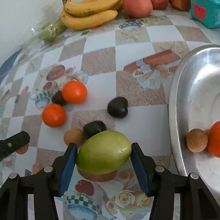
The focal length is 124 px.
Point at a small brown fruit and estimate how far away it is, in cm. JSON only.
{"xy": [74, 136], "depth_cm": 14.5}
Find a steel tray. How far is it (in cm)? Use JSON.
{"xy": [194, 70], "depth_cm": 11.9}
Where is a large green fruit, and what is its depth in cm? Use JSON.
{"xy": [104, 154], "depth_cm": 9.4}
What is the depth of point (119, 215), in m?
0.11
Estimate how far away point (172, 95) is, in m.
0.11
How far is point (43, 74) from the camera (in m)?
0.25
